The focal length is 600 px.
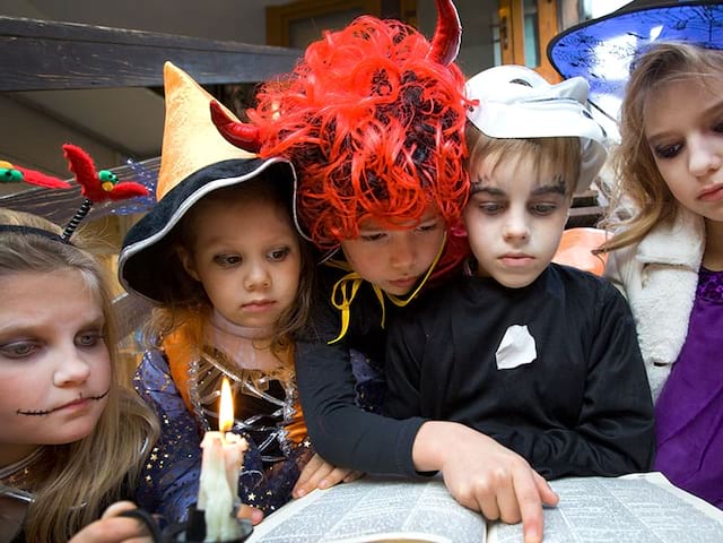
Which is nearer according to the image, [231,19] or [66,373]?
[66,373]

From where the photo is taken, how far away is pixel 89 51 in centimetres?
134

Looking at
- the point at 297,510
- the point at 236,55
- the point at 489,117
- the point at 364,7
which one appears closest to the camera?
the point at 297,510

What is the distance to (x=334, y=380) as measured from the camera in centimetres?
82

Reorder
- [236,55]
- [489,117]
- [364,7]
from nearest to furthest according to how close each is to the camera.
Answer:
[489,117], [236,55], [364,7]

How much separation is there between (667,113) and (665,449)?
0.47 meters

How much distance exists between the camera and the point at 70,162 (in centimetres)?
82

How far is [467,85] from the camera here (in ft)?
2.75

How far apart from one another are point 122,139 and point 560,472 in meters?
3.68

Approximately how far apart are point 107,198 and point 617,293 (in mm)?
746

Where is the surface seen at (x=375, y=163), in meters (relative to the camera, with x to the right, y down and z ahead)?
(0.02, -0.13, 0.70)

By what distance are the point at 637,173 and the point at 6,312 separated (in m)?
0.94

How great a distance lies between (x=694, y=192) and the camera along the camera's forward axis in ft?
2.72

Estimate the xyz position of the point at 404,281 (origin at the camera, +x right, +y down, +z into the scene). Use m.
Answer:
(0.06, 0.01, 0.82)

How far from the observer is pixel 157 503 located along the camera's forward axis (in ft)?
2.74

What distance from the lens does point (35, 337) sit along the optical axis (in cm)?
71

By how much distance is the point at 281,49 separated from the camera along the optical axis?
1.96 meters

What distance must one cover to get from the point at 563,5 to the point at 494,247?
2.31 m

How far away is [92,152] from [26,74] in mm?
2711

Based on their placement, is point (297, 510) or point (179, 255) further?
point (179, 255)

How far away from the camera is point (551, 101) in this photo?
79 centimetres

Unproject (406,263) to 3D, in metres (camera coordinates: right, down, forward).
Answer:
(0.06, -0.01, 0.79)

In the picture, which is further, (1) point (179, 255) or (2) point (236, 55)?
(2) point (236, 55)
